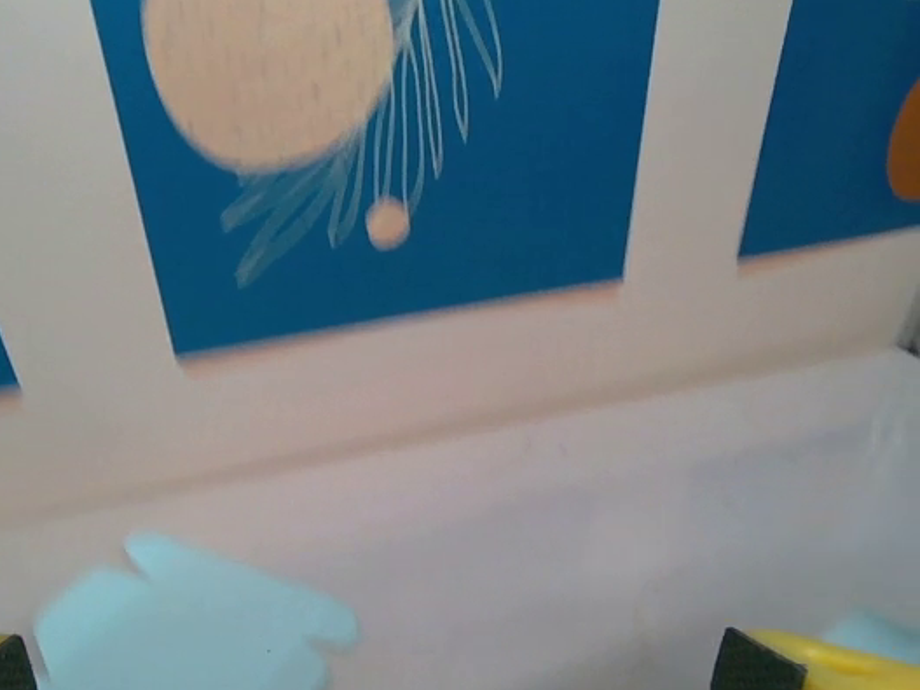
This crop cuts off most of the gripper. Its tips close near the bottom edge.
left or right of the jaws: the pale blue paper sheet at column 184, row 666
a. right
b. left
b. left
How much does the wrist need to advance for the fingertips to be even with the pale blue paper sheet at column 184, row 666?
a. 14 centimeters
b. 27 centimeters
b. 27 centimeters
